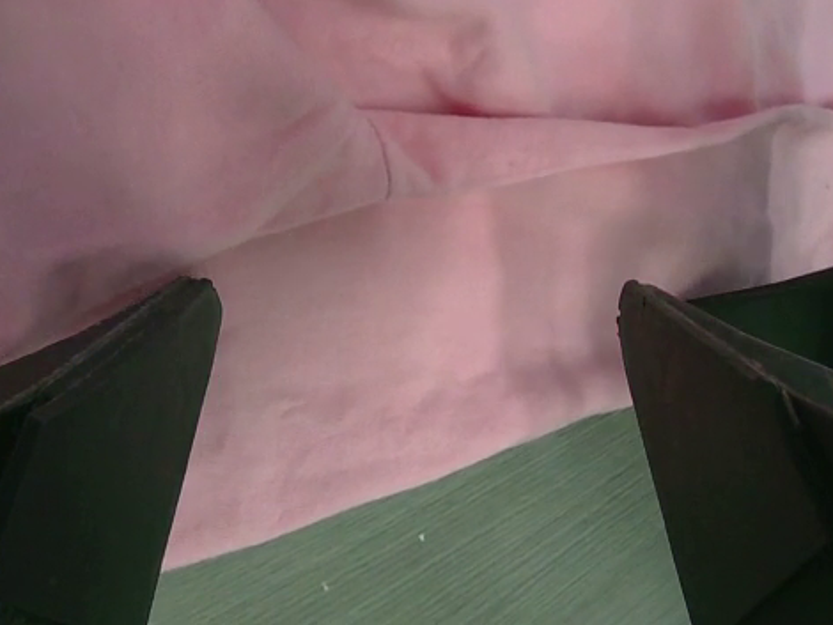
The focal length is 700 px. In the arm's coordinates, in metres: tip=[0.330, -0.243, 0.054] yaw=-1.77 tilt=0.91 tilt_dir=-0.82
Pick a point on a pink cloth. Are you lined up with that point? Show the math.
Pink cloth: pixel (417, 62)
Where the gripper would land if lowered vertically: (327, 258)
Error right in the picture ≈ 0.024 m
Error up in the picture ≈ 0.050 m
Picture right, in the arm's axes = (cos(yaw), sin(yaw)) = (cos(-1.77), sin(-1.77)) = (-0.198, -0.980)
Picture up, in the arm's axes = (-sin(yaw), cos(yaw)) = (0.980, -0.198)
Move = error right × picture right + error up × picture up = 0.024 × (-0.198, -0.980) + 0.050 × (0.980, -0.198) = (0.044, -0.033) m
Goal = tip + move = (0.330, -0.243) + (0.044, -0.033) = (0.374, -0.276) m
Length of the move = √(0.044² + (-0.033)²) = 0.055 m
Lined up (within 0.02 m)? 0.055 ≥ 0.02, so no
